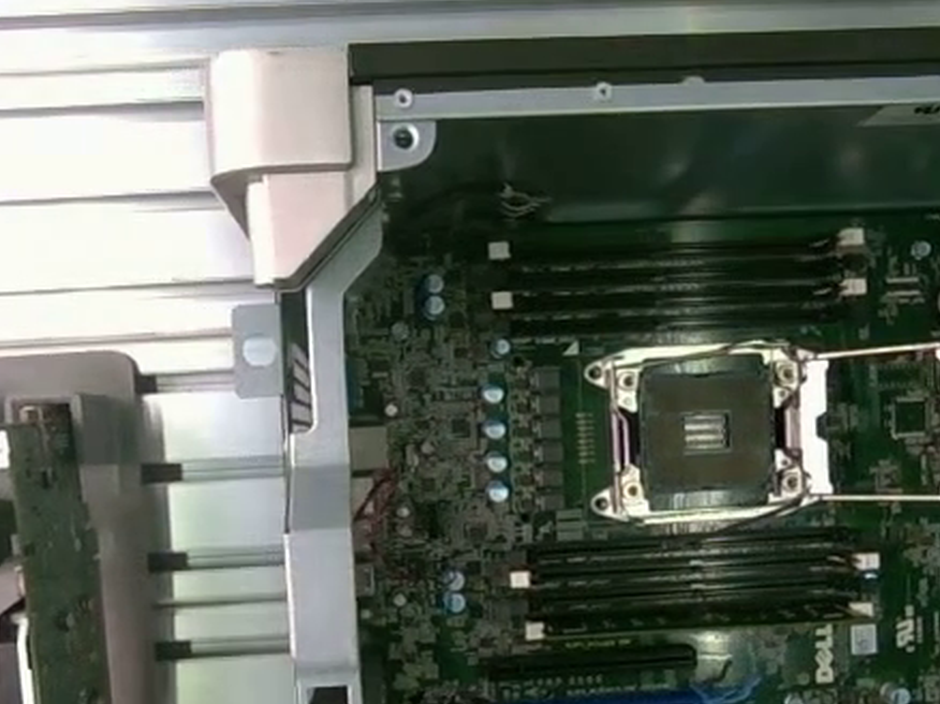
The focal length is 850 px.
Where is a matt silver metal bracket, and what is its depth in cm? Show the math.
Location: (290, 129)
Edges: (291, 50), (291, 286)
Apparent size = 286 − 50 = 236 px
Actual size ≈ 5.7 cm
Depth = focal length × actual size / apparent size = 850 × 5.7 / 236 = 20.5 cm
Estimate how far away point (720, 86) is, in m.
0.210
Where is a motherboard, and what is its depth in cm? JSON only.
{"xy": [685, 486], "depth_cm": 36.1}
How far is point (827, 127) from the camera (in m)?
0.245
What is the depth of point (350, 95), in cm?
20.8
